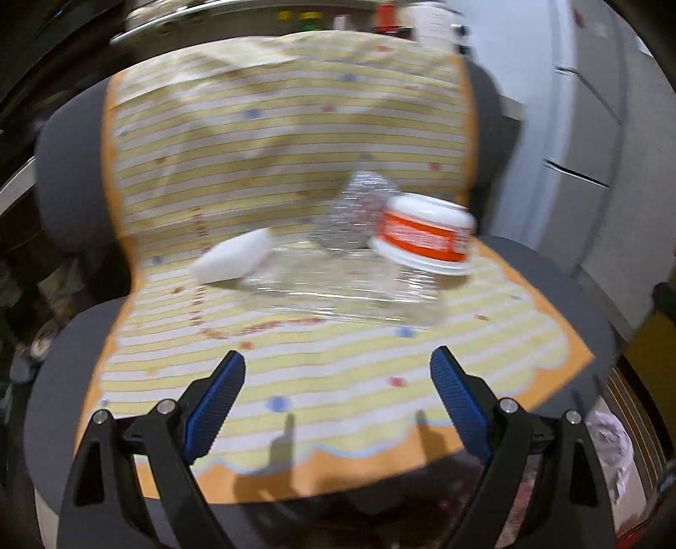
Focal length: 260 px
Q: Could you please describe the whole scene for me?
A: A dark grey chair is draped with a yellow and white striped cloth that has an orange border and small coloured spots. On it are a white object, some clear plastic items and a white tub-like container with an orange band. Two black gripper fingers with blue pads reach in from the bottom, and shelves and a pale cabinet-like object stand in the background.
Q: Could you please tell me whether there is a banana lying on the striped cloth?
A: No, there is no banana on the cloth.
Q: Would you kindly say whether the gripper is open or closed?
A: The gripper is open, with its two fingers spread apart.
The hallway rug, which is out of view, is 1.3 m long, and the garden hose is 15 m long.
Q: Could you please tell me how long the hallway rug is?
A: 1.3 m long.
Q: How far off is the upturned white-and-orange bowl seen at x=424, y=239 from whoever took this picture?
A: 28.6 centimetres.
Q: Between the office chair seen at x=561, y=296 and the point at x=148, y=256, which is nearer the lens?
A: The office chair seen at x=561, y=296.
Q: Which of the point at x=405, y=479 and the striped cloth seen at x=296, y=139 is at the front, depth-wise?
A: The point at x=405, y=479.
